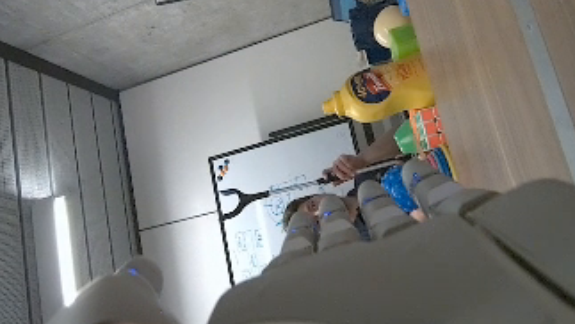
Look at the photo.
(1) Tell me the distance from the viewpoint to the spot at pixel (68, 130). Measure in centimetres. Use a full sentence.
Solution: The spot at pixel (68, 130) has a depth from the camera of 200.9 centimetres.
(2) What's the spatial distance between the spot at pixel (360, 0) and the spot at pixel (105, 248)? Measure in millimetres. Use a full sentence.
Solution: The spot at pixel (360, 0) and the spot at pixel (105, 248) sit about 1825 millimetres from each other.
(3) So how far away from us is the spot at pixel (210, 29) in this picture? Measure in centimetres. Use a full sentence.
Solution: Looking through the camera, the spot at pixel (210, 29) is about 207.8 centimetres away.
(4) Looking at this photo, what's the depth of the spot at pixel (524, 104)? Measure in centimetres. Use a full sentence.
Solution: The depth of the spot at pixel (524, 104) is 25.6 centimetres.
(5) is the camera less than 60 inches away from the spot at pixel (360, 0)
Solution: Yep.
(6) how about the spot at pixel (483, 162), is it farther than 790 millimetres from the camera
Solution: Nope.
